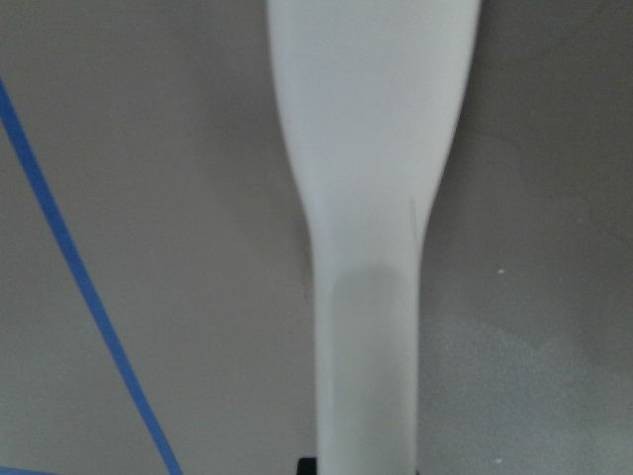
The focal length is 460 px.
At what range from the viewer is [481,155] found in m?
0.16

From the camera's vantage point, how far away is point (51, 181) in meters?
0.21

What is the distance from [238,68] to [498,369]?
0.16 meters

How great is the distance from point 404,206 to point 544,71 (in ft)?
0.20

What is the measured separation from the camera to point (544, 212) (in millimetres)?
159

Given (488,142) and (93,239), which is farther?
(93,239)

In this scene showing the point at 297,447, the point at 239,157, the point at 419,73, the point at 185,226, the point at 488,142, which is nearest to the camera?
the point at 419,73

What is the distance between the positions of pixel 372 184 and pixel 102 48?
12.1cm

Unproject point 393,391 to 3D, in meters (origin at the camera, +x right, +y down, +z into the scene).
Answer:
(0.025, 0.052, 0.153)

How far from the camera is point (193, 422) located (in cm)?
26.4

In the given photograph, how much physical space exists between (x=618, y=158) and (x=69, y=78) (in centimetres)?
20.5

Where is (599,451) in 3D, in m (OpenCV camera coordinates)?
(0.123, 0.094, 0.198)

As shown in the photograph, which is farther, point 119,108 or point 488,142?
point 119,108

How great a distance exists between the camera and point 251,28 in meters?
0.16

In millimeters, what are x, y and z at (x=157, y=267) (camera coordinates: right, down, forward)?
(-76, 15, 218)

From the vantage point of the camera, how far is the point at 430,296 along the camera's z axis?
18.6cm

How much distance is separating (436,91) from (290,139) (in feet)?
0.15

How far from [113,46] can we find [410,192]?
0.414 feet

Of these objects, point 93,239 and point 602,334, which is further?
point 93,239

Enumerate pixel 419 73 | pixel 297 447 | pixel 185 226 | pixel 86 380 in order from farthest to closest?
1. pixel 86 380
2. pixel 297 447
3. pixel 185 226
4. pixel 419 73

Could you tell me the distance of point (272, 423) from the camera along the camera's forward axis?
0.806ft

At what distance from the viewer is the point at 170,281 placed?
220mm

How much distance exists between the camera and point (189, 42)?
0.17m
